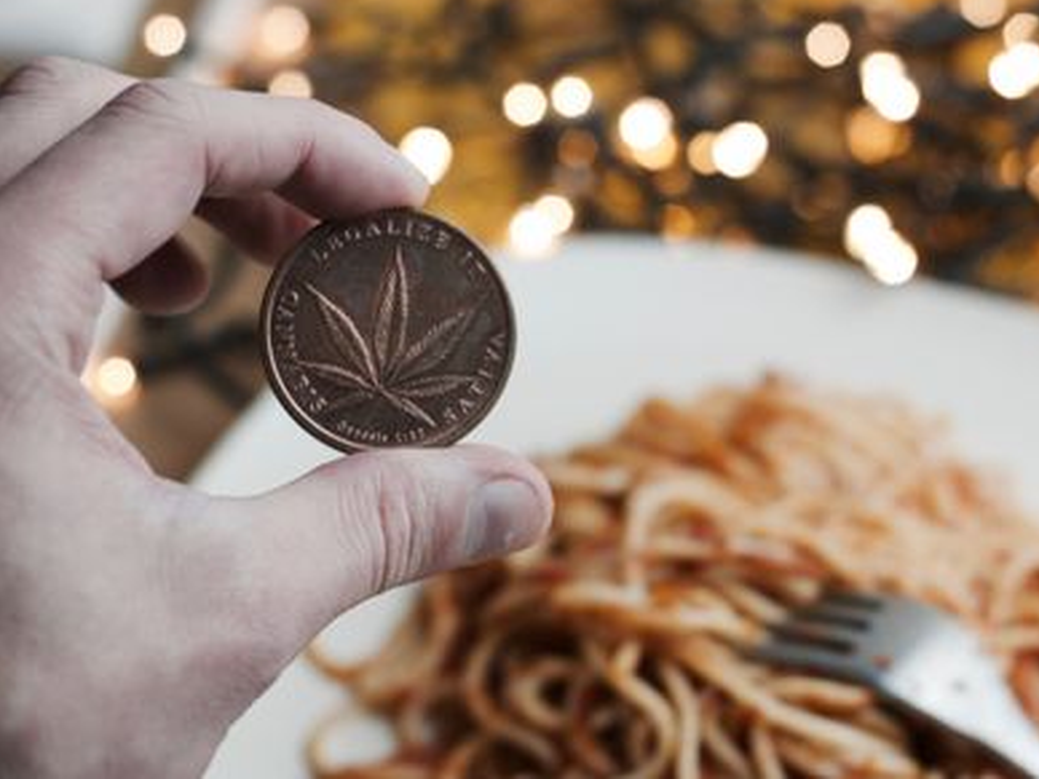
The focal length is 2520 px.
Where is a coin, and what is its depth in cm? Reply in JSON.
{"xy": [386, 333], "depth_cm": 39.4}
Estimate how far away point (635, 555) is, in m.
0.491
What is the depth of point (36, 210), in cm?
34.4
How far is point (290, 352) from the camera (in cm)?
39.4
